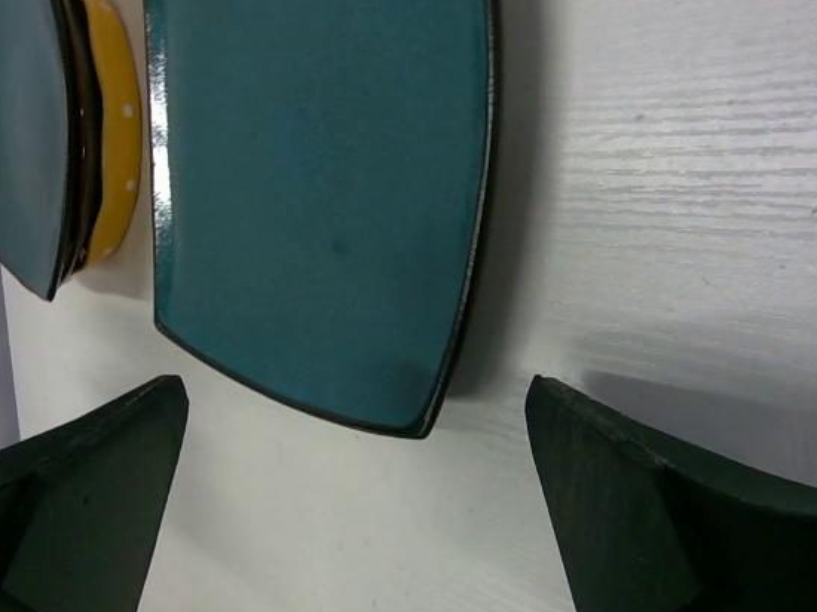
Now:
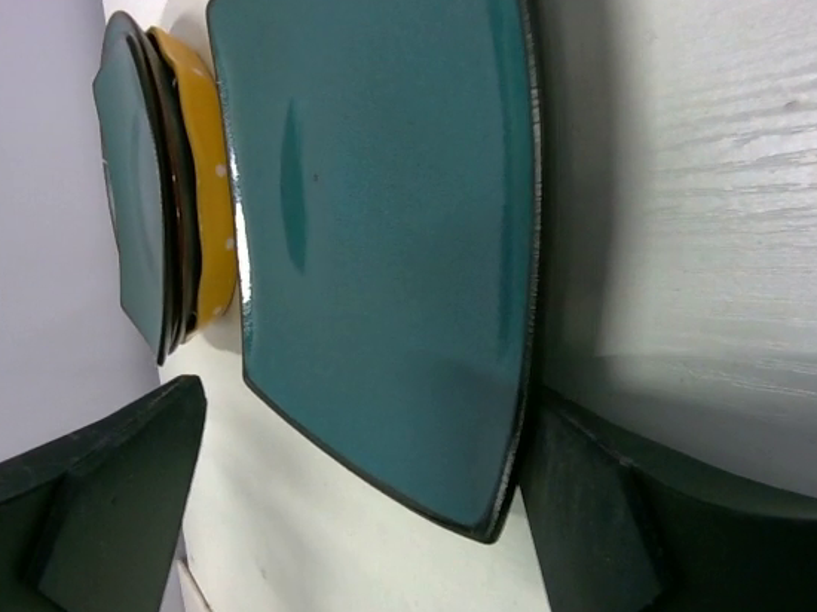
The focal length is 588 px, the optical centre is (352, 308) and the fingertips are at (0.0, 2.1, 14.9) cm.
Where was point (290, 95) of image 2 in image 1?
[233, 50]
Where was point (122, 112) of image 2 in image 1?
[6, 32]
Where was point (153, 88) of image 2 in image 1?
[64, 13]
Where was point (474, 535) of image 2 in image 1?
[408, 434]
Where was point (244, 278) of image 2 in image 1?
[161, 226]
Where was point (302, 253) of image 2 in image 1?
[237, 210]
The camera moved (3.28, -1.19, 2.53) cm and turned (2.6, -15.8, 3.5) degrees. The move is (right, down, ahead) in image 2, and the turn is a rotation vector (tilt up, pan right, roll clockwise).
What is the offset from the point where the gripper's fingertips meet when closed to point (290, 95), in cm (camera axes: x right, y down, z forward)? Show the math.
Same point in image 1: (233, 50)
Lens distortion: small
Without the rotation = (233, 50) rotated by (-2.6, 15.8, -3.5) degrees = (383, 89)
Disparity in x = 383 - 290 = 93 px
Pixels from centre = 383 - 352 = 31 px
Depth = (focal length * move right - pixels from centre * move ahead) / disparity = (588 * 3.28 - 31 * 2.53) / 93 = (1928.64 - 78.43) / 93 = 1850.21 / 93 = 19.9 cm
Right of the camera = (x - centre x) * depth / focal length = (290 - 352) * 19.9 / 588 = -2.1 cm
Down from the camera = (y - centre y) * depth / focal length = (95 - 308) * 19.9 / 588 = -7.2 cm
From the fingertips = (right, down, depth) - fingertips = (-2.1, -7.2, 19.9) - (0.0, 2.1, 14.9) = (-2.1, -9.3, 5.0) cm
If I closed now, would that point be between the fingertips? no
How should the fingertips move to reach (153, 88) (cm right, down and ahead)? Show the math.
Same point in image 1: (64, 13)
Lens distortion: small
Without the rotation = (64, 13) rotated by (-2.6, 15.8, -3.5) degrees = (234, 82)
Disparity in x = 234 - 153 = 81 px
Pixels from centre = 234 - 352 = -118 px
Depth = (focal length * move right - pixels from centre * move ahead) / disparity = (588 * 3.28 - (-118) * 2.53) / 81 = (1928.64 - (-298.54)) / 81 = 2227.18 / 81 = 27.5 cm
Right of the camera = (x - centre x) * depth / focal length = (153 - 352) * 27.5 / 588 = -9.3 cm
Down from the camera = (y - centre y) * depth / focal length = (88 - 308) * 27.5 / 588 = -10.3 cm
From the fingertips = (right, down, depth) - fingertips = (-9.3, -10.3, 27.5) - (0.0, 2.1, 14.9) = (-9.3, -12.4, 12.6) cm
If I closed now, would that point be between the fingertips? no
